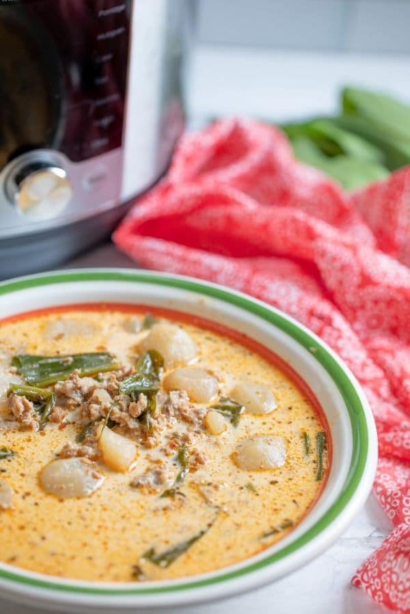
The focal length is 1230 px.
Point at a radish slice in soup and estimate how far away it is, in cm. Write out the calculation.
Pixel: (71, 477)
Edges: (39, 477), (104, 477)
Apparent size = 104 - 39 = 65 px
Real size ≈ 2.8 cm
Distance from the camera = focal length · real size / apparent size = 1230 · 2.8 / 65 = 53.0 cm
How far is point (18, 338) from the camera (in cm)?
63.1
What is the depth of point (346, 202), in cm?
77.1
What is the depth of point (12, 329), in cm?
63.6
